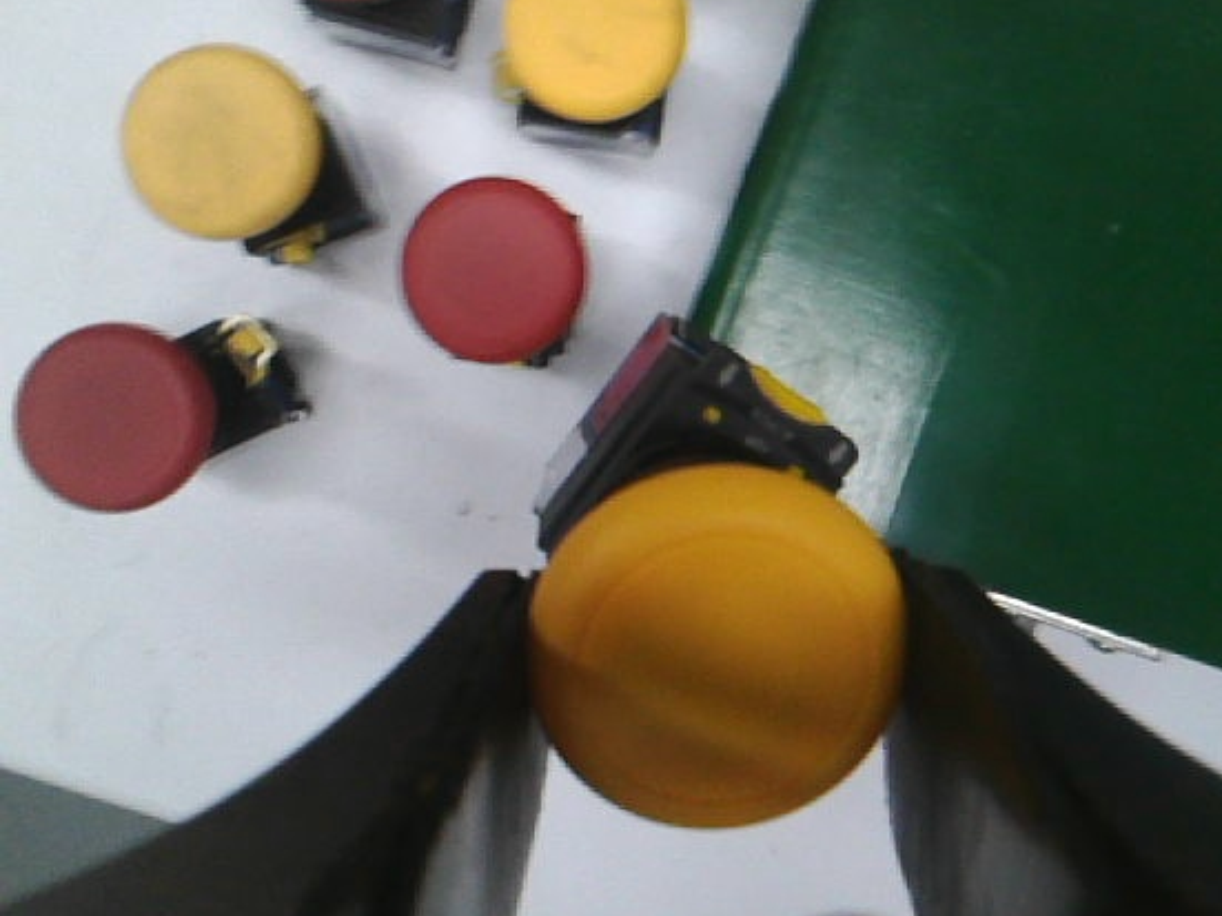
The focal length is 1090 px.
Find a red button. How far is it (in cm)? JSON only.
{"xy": [116, 409], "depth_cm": 22.2}
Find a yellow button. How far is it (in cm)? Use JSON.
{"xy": [218, 120], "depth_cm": 21.9}
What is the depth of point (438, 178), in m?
0.297
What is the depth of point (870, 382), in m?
0.241
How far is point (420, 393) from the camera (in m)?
0.301
